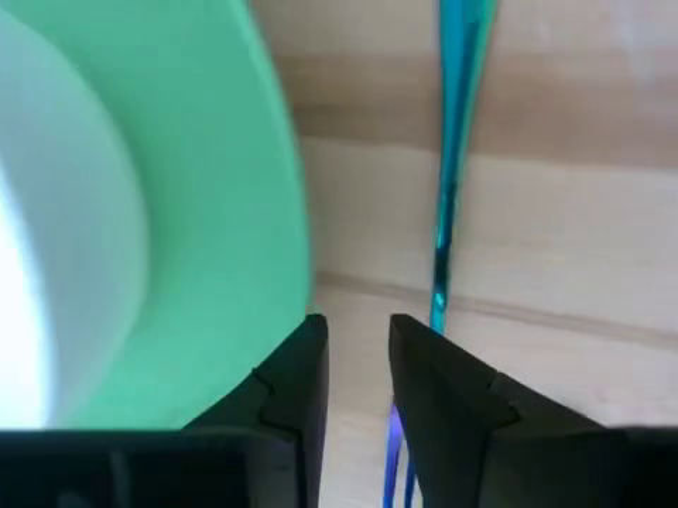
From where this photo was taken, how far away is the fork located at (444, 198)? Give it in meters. 0.135 meters.
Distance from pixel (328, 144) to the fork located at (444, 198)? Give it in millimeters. Around 38 millimeters.
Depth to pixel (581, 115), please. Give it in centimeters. Close to 11.9 centimeters.
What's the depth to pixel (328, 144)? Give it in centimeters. The depth is 14.0 centimeters.
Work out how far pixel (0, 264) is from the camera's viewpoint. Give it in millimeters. About 98 millimeters.
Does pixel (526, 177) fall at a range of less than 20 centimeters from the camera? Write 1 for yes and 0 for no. 1
